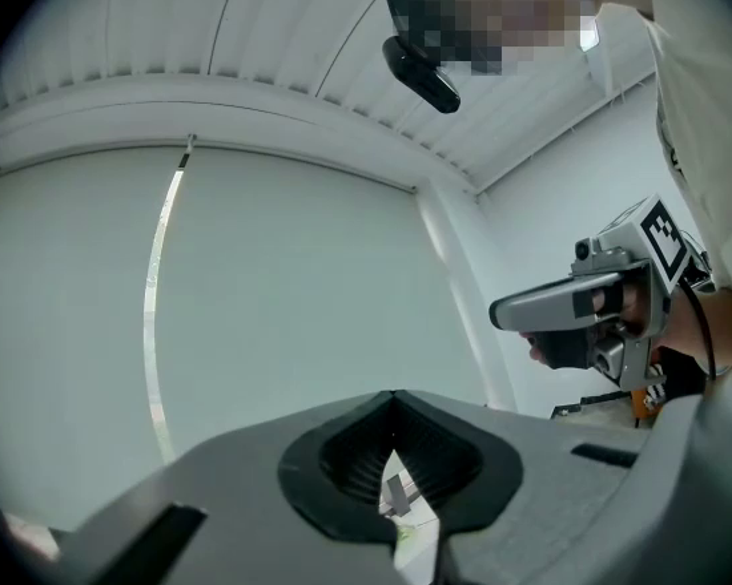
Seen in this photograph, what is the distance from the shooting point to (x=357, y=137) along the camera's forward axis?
1239 millimetres

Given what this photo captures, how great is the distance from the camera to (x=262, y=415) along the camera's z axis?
25.22 inches

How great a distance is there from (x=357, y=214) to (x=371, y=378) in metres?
0.954

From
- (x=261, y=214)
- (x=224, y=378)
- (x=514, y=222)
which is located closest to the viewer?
(x=224, y=378)

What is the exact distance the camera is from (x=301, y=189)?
110.0 cm

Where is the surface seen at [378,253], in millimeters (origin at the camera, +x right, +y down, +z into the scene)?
(74, -236, 1189)

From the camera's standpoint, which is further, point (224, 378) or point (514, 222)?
point (514, 222)

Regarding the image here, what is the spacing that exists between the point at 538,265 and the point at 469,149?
4.649ft

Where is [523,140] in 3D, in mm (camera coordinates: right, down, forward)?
(1673, -1699, 1483)

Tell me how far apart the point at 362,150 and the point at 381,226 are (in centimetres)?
65.0

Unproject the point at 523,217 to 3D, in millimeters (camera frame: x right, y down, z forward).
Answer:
(1674, -825, 1704)

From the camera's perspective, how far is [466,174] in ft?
6.284

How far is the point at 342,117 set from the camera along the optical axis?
41.73 inches

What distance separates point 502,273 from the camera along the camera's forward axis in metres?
1.610

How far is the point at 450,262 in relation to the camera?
1.475m

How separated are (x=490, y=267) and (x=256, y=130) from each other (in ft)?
6.450

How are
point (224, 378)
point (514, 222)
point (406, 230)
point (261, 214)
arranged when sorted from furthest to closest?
point (514, 222) → point (406, 230) → point (261, 214) → point (224, 378)

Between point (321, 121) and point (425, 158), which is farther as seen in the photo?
point (425, 158)

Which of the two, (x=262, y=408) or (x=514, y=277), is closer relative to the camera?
(x=262, y=408)

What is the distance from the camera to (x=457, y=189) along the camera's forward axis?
1783mm

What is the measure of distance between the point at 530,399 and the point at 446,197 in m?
1.834

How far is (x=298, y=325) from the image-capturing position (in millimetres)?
831

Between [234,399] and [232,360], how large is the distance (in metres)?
0.139
